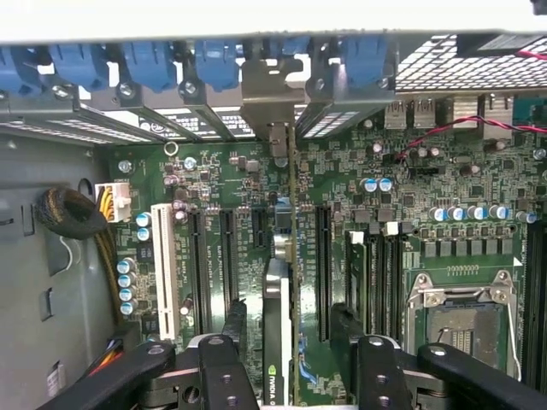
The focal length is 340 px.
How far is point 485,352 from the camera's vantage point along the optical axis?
231 mm

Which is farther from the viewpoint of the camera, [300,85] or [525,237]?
[525,237]

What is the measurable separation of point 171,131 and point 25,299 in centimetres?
10.2

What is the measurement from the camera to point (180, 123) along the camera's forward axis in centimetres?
15.0

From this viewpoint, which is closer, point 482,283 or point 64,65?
point 64,65

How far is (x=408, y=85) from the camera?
0.170m

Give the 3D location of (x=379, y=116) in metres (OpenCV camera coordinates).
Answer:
(0.067, -0.058, 0.209)

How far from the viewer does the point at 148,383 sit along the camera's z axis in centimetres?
9.1

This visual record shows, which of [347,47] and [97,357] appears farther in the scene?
[97,357]

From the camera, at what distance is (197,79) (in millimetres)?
104

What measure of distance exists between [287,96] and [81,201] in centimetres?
13.3

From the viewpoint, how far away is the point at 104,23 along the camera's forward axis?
0.215 feet

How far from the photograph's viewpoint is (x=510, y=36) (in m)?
0.075

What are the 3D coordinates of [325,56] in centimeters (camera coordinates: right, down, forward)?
(1.6, -4.7, 10.4)

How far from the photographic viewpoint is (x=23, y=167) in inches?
5.88

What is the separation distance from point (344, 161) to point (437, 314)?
12.3 cm

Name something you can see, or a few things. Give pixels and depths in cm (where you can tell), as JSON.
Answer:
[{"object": "CPU socket", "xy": [461, 320], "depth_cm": 22.8}, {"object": "gpu", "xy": [274, 295]}, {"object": "green motherboard", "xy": [402, 189], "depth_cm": 22.0}]
